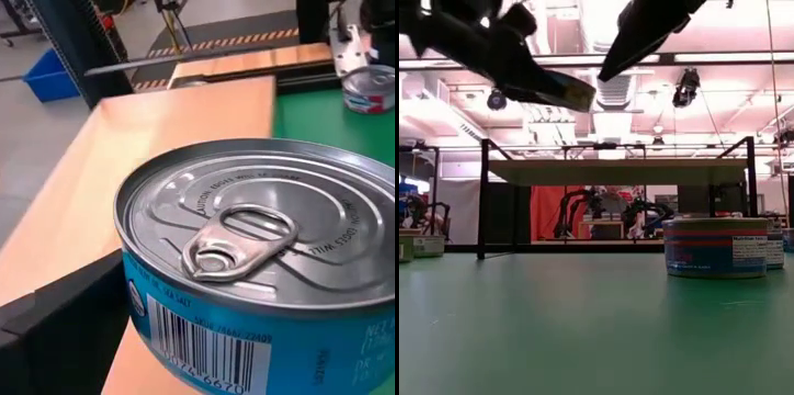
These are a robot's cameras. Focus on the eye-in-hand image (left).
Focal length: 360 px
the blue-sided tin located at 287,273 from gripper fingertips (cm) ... 4
